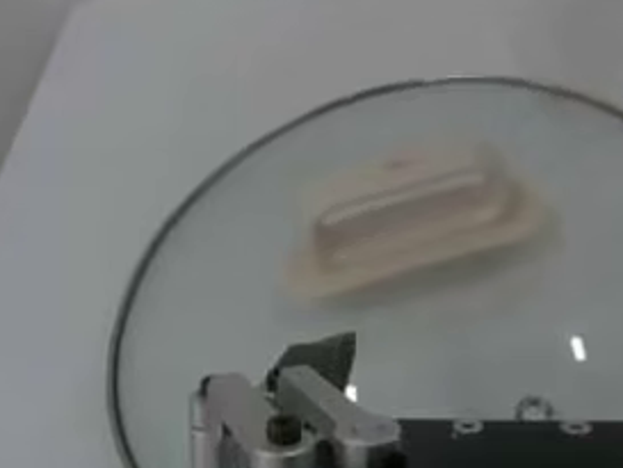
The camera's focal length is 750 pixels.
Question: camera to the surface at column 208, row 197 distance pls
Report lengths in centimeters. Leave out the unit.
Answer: 42.2

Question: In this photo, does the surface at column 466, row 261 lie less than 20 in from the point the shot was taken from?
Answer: Yep

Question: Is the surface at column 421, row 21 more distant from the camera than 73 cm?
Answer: Nope

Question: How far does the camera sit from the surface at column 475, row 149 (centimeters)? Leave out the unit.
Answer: 30.9

